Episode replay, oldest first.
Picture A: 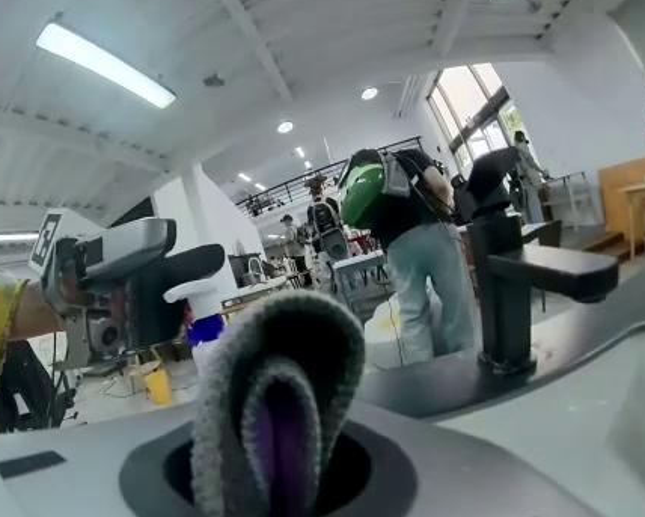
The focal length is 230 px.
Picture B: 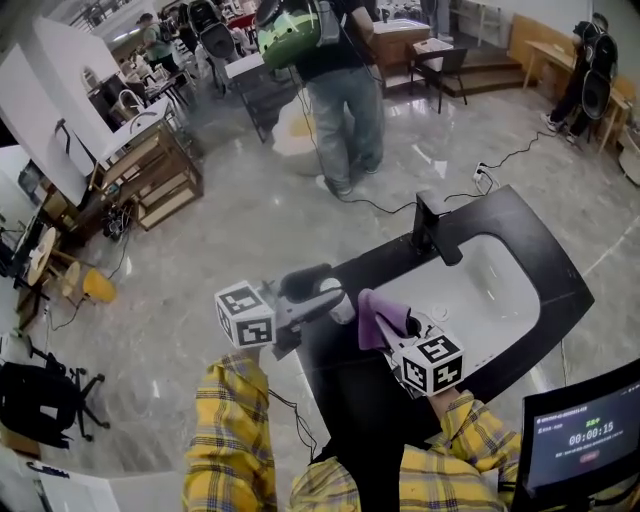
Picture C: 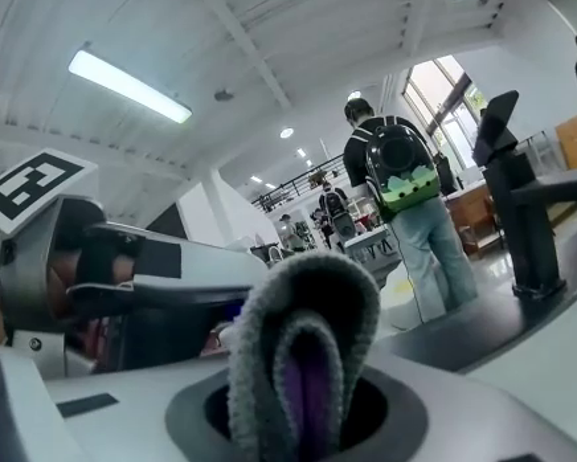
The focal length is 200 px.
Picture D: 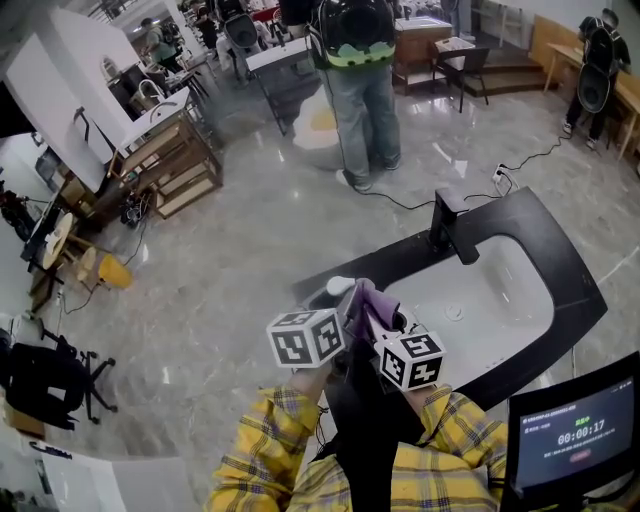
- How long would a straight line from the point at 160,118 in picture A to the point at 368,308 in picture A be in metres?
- about 3.20 m
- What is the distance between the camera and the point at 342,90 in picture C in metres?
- about 2.40 m
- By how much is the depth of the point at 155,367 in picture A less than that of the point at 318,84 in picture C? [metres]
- 0.46 m
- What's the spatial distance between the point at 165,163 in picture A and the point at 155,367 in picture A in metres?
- about 2.75 m
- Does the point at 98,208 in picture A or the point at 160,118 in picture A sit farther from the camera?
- the point at 98,208 in picture A
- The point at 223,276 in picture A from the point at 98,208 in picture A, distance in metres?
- about 2.82 m
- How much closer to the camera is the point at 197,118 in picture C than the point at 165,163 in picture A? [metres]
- 0.36 m
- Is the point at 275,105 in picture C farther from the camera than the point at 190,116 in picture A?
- yes
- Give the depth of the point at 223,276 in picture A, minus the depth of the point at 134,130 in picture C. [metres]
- 0.80 m
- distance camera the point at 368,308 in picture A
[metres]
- about 2.58 m
